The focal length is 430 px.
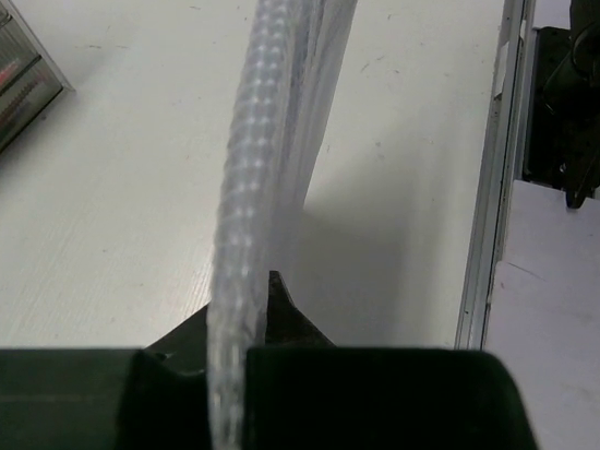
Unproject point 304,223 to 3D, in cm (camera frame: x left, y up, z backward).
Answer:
(-0.5, 0.1, -42.6)

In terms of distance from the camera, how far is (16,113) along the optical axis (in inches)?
17.45

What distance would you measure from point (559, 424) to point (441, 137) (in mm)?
284

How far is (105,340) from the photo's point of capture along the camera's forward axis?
38.1 centimetres

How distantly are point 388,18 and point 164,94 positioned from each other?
0.933ft

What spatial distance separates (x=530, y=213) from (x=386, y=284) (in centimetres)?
16.0

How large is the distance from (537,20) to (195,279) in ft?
1.619

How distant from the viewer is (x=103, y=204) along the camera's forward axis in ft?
1.414

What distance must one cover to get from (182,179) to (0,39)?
21.4cm

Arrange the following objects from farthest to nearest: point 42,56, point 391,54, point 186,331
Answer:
point 391,54, point 42,56, point 186,331

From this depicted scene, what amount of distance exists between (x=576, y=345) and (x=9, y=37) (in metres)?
0.593

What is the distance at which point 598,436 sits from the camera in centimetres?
35.5

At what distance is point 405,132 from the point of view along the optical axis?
465 millimetres

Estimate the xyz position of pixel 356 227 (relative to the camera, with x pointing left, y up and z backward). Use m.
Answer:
(-0.055, -0.003, -0.424)

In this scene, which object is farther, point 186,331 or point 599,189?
point 599,189

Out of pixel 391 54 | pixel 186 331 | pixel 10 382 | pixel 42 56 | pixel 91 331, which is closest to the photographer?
pixel 10 382

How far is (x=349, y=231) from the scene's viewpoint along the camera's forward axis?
1.388 ft

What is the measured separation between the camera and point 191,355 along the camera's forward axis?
0.075 metres

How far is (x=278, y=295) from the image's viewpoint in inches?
4.55

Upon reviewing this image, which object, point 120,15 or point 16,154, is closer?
point 16,154

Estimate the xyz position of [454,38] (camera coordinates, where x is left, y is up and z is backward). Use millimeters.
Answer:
(-181, 218, -514)

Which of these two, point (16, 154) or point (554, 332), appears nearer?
point (554, 332)

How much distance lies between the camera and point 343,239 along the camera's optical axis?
0.419 m
